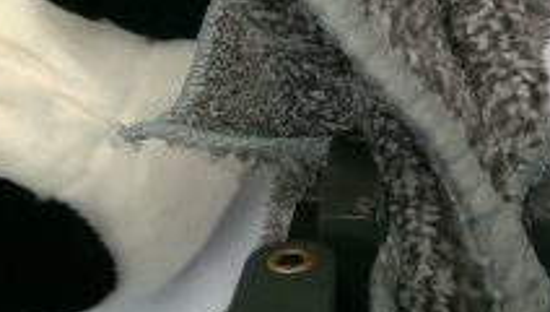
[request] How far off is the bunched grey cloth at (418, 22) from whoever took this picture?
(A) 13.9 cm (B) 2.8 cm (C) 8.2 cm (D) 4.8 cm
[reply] (C) 8.2 cm
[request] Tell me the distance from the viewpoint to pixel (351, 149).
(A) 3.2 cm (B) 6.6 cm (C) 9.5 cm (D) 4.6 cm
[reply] (C) 9.5 cm
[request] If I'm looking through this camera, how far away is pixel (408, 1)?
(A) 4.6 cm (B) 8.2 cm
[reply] (B) 8.2 cm
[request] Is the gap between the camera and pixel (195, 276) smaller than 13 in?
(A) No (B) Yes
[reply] (B) Yes
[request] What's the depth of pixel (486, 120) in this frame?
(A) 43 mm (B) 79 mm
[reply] (B) 79 mm
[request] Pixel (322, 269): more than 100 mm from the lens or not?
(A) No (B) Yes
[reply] (A) No
